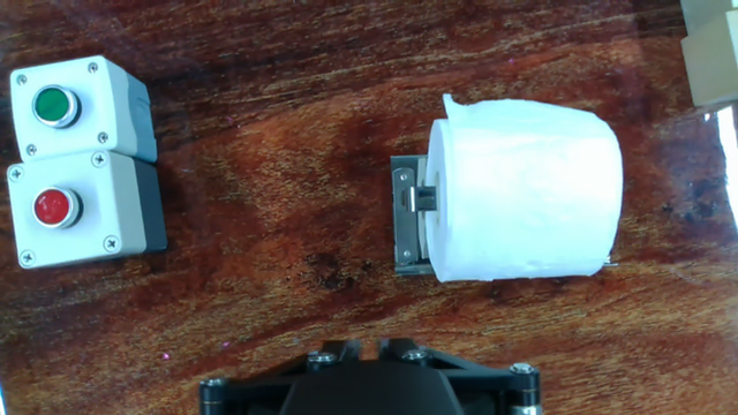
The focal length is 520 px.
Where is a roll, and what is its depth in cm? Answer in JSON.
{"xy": [524, 173], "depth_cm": 33.0}
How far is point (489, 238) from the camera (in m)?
0.337
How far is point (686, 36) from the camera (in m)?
0.454
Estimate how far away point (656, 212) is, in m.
0.448
